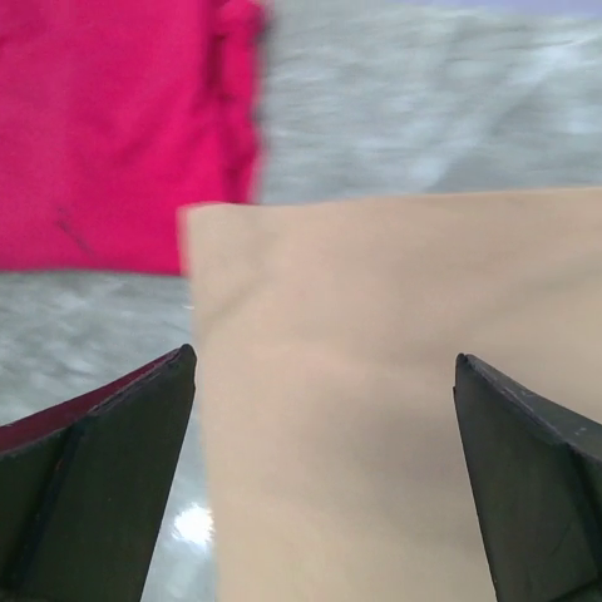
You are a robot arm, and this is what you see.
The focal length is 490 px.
Query: Suppose you drive the end effector forward by 7 centimetres. Would you still come up short of the tan cloth at (337, 310)?
Result: yes
